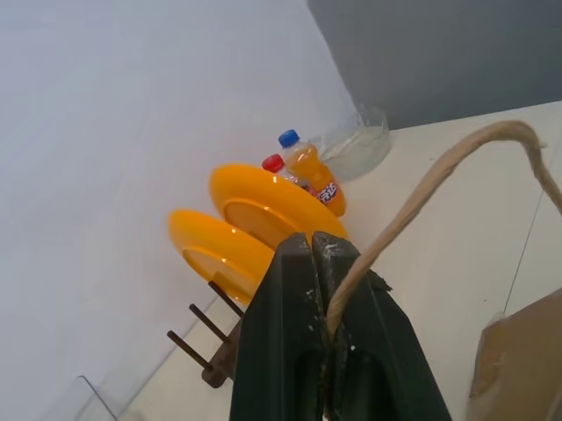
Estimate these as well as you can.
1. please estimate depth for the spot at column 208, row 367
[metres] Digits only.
0.408
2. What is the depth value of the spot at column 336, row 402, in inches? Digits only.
2.5
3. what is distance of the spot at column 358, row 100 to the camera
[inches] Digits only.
29.5
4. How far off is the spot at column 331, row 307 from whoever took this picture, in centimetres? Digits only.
6.2
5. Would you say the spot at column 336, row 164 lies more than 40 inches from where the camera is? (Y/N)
N
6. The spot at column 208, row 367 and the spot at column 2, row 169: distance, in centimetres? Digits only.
33.6
